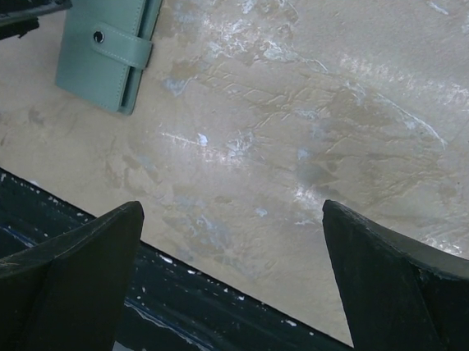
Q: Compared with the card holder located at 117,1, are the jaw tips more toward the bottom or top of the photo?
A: Bottom.
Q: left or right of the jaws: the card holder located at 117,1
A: Left.
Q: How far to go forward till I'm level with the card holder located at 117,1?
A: Approximately 6.4 in.
